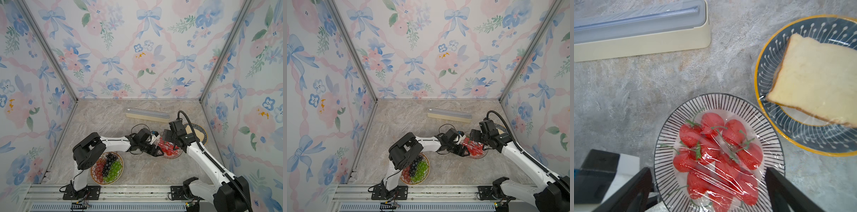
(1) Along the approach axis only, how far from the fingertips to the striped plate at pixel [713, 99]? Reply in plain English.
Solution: Along the gripper's pointing direction, the striped plate at pixel [713, 99] lies ahead of the fingertips by 128 millimeters.
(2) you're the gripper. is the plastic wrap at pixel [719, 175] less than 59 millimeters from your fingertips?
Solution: no
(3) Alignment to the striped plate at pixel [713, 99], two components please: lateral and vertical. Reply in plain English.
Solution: The planar move that aligns the end effector with the striped plate at pixel [713, 99] is 4 millimeters to the right and 5 millimeters up.
